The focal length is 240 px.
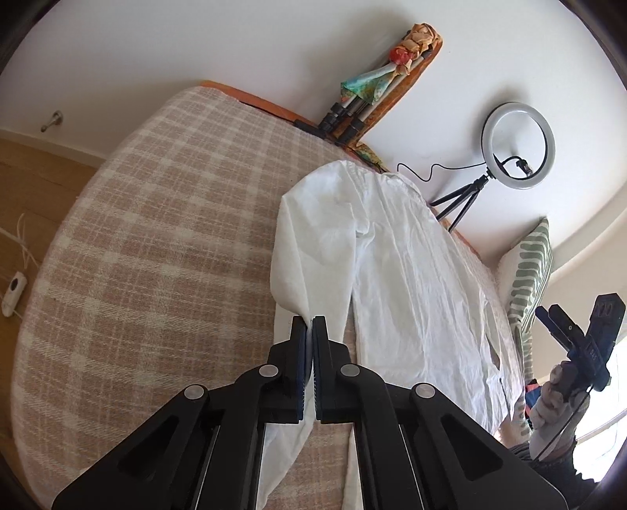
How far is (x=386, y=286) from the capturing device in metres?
0.265

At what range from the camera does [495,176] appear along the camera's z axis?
0.482 metres

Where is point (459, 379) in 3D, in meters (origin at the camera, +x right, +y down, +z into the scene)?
(0.218, 0.171, 0.266)

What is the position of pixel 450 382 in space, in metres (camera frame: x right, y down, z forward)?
(0.191, 0.164, 0.252)

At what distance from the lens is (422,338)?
0.847 feet

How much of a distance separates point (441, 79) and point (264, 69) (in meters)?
0.376

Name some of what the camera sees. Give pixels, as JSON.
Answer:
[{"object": "green-striped pillow", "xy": [529, 271]}]

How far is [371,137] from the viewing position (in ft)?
1.624

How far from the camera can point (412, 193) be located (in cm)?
51.9

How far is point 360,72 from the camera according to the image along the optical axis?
0.364 meters

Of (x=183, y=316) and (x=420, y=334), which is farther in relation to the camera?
(x=420, y=334)

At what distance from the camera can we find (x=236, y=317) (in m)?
0.158

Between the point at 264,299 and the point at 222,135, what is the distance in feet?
0.706

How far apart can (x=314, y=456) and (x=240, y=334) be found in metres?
0.105

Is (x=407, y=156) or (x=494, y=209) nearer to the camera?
(x=407, y=156)

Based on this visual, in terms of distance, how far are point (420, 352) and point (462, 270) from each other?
0.330m

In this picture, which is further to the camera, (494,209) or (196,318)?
(494,209)

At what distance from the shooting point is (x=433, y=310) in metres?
0.312
